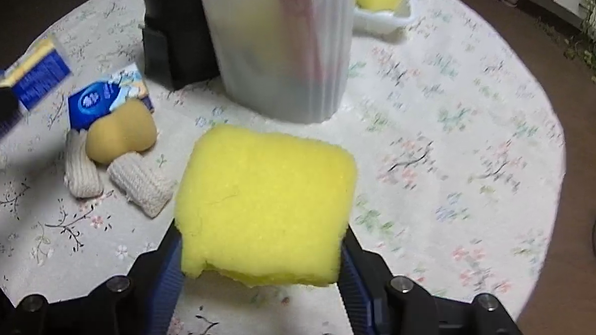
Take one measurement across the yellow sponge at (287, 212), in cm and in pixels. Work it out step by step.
Physical size ≈ 6.2 cm
Edges: (176, 195), (347, 222)
Size in pixels = √((347 - 176)² + (222 - 195)²) = 173 px
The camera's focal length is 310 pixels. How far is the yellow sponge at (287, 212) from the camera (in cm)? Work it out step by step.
Distance = focal length · physical size / size in pixels = 310 · 6.2 / 173 = 11.1 cm
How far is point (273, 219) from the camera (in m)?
0.103
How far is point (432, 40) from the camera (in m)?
0.309
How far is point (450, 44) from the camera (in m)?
0.305
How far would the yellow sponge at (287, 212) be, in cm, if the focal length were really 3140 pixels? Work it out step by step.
Distance = focal length · physical size / size in pixels = 3140 · 6.2 / 173 = 112.5 cm
